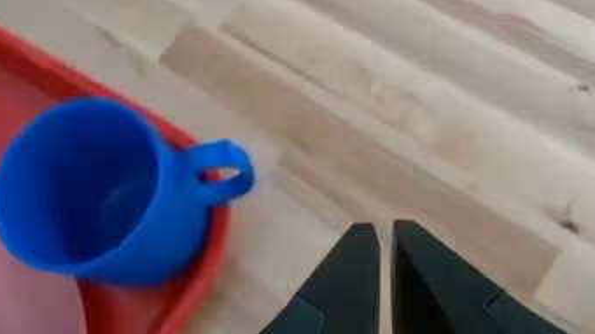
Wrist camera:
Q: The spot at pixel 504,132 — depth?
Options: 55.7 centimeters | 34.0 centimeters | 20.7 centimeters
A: 34.0 centimeters
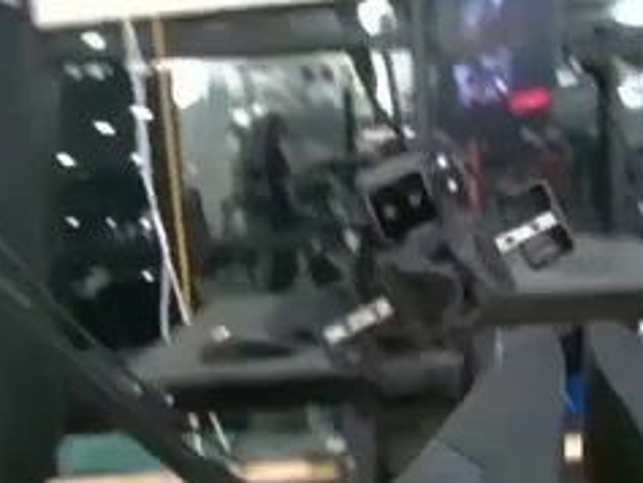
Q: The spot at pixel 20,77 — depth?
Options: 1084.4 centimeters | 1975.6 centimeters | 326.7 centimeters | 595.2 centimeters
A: 326.7 centimeters
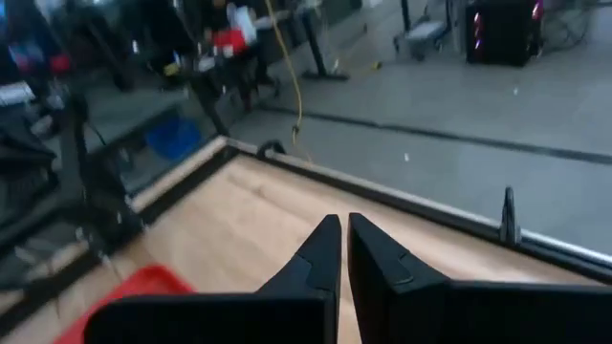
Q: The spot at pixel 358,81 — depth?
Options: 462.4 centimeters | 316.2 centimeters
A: 316.2 centimeters
